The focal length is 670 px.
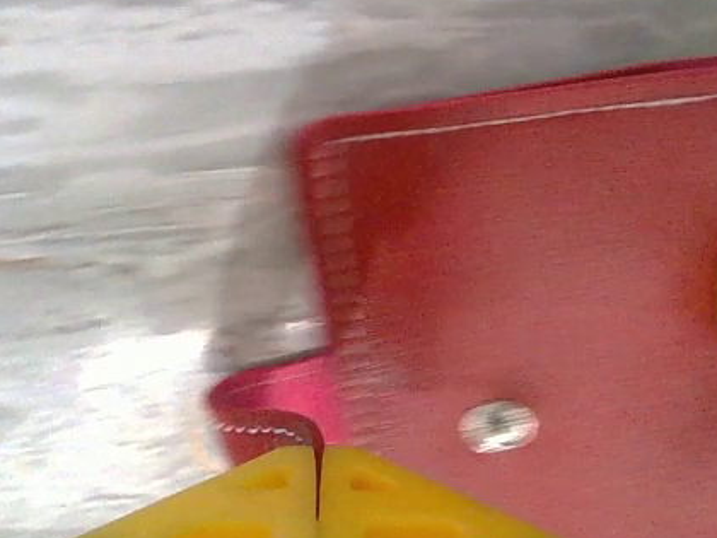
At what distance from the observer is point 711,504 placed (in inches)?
5.27

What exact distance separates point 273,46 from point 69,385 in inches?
2.64

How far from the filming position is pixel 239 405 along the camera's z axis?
120 millimetres

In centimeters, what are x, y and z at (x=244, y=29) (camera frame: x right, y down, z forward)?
(-1.7, -3.5, 9.7)

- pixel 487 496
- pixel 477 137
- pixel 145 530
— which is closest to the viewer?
pixel 145 530

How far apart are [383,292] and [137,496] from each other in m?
0.064

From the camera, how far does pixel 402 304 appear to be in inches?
4.18

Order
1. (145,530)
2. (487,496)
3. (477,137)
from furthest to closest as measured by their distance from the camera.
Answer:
(487,496) → (477,137) → (145,530)

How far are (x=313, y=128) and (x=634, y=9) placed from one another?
0.055 meters

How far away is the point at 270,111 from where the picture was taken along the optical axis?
0.336 ft

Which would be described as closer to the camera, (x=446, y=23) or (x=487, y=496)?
(x=446, y=23)

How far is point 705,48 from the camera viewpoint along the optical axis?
11.3 cm

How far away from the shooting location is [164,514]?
7.0 cm

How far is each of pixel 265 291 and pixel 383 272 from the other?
2.2cm

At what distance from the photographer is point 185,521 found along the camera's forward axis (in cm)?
7.0

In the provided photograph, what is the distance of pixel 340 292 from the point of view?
106 mm

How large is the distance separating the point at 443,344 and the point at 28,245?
68 millimetres

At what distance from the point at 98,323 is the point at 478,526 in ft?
0.233

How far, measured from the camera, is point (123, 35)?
0.093m

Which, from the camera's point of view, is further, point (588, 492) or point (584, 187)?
point (588, 492)

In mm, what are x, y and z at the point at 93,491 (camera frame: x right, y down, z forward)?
(-50, 41, 123)

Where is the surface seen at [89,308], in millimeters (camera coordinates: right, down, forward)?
(-45, 7, 109)

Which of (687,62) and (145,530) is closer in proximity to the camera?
(145,530)
